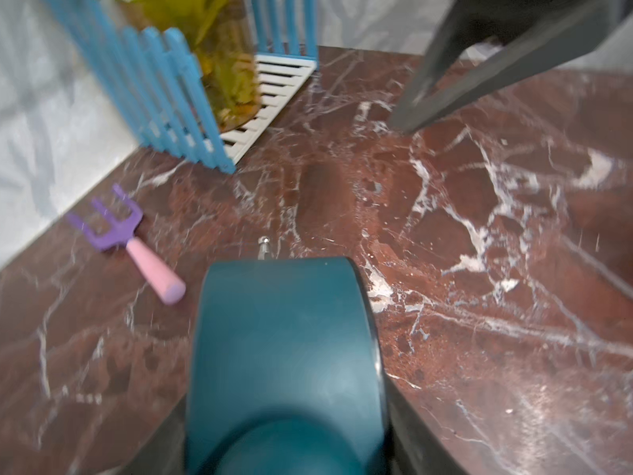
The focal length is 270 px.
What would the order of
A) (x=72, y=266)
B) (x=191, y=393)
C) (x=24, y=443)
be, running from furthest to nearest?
1. (x=72, y=266)
2. (x=24, y=443)
3. (x=191, y=393)

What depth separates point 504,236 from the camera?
0.297m

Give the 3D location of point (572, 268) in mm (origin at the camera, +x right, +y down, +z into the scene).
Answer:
(237, 27, 275)

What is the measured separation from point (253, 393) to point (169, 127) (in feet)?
1.428

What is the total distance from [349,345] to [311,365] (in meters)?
0.012

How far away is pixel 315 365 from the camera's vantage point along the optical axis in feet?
0.236

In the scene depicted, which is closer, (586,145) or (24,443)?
(24,443)

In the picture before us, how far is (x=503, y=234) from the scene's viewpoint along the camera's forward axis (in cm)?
29.8

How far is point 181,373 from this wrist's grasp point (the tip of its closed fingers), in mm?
198

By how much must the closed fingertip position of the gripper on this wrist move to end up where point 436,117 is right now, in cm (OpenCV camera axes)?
(6.4, -10.2, 3.5)

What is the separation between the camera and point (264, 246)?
309 millimetres

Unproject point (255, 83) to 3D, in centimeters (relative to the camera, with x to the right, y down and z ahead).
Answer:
(-9.8, -22.8, 41.2)

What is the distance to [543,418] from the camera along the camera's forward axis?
213mm

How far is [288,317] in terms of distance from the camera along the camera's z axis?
0.076 metres

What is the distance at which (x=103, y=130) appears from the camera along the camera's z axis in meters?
0.411

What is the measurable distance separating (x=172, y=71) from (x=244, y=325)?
12.64 inches

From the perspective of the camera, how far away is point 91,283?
0.296 meters

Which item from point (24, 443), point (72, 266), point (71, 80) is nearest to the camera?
point (24, 443)

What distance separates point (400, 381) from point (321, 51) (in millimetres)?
588

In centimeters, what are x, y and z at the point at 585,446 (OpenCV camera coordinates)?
(18.3, 13.4, 20.4)

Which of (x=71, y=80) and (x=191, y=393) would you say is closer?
(x=191, y=393)

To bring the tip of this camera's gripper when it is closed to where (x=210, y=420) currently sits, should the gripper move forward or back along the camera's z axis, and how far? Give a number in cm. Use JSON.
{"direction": "back", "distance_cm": 3.1}

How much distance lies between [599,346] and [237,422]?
302 mm

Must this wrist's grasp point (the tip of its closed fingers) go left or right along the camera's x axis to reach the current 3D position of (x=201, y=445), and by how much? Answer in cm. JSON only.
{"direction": "left", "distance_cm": 1.8}

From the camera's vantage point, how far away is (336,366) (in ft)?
0.239

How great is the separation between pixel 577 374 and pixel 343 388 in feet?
0.840

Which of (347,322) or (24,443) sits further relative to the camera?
(24,443)
